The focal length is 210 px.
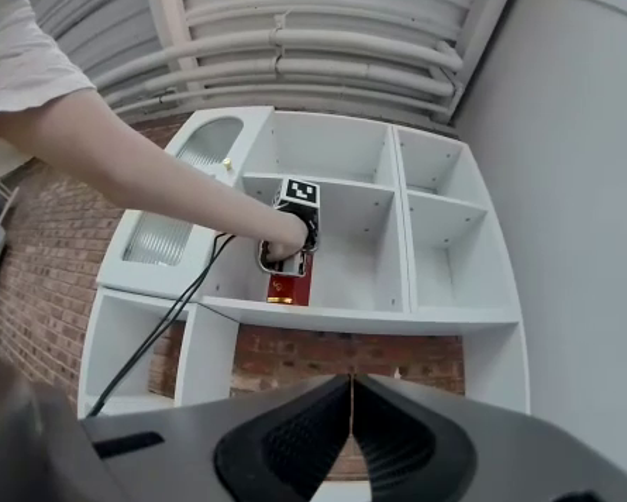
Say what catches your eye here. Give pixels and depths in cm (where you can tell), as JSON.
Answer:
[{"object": "book", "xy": [289, 288]}, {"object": "shelf board", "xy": [358, 317], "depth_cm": 36.4}]

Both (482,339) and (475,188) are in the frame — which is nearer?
(482,339)

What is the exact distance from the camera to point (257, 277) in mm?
646

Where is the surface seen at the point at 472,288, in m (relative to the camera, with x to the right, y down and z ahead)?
(0.465, 0.103, 0.512)

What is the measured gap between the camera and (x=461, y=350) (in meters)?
0.584

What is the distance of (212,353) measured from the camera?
0.417 m

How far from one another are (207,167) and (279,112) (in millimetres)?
326

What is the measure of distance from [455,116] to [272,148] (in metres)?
1.290

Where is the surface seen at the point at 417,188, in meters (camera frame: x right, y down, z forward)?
(0.428, -0.273, 0.815)

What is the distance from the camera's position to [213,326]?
43.1cm

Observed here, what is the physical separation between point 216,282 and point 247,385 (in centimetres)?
36.0

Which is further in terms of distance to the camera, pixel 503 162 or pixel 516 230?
pixel 503 162

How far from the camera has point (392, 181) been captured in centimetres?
53.6

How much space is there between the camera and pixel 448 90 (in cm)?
89.2

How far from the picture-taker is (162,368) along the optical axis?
586 mm

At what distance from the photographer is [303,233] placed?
0.349 m

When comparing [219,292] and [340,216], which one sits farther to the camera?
[340,216]

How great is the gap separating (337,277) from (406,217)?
0.918 ft
